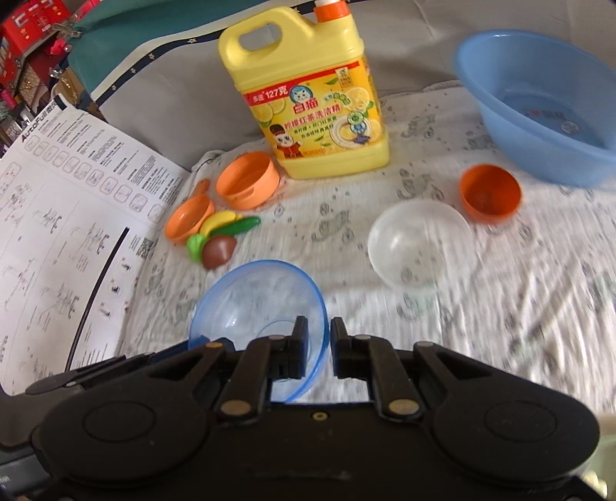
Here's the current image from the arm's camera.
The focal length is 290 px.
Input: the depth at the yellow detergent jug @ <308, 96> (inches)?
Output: 11 in
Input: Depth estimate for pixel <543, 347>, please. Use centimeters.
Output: 18 cm
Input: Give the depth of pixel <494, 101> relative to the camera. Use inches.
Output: 8 in
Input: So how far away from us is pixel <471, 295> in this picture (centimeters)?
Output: 23 cm
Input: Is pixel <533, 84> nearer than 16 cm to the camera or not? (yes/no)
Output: No
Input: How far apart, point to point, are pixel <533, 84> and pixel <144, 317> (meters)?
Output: 0.70 m
